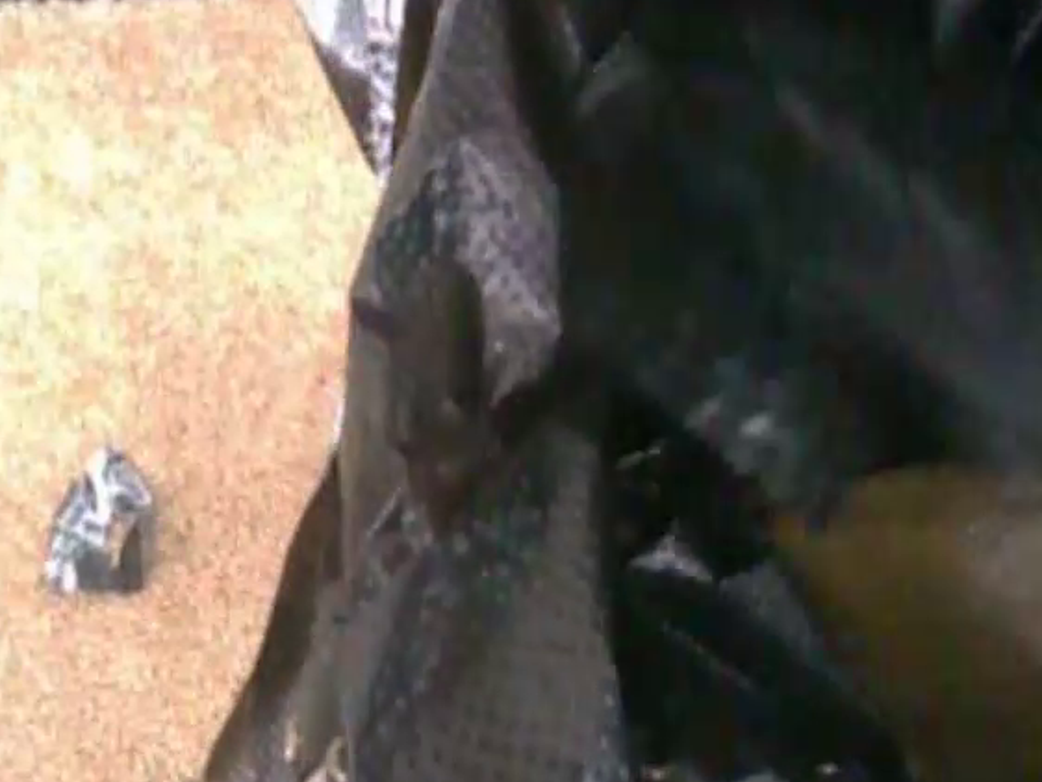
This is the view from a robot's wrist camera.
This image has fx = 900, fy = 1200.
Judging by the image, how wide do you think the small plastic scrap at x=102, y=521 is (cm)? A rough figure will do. 4
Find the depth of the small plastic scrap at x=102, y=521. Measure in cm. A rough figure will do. 33
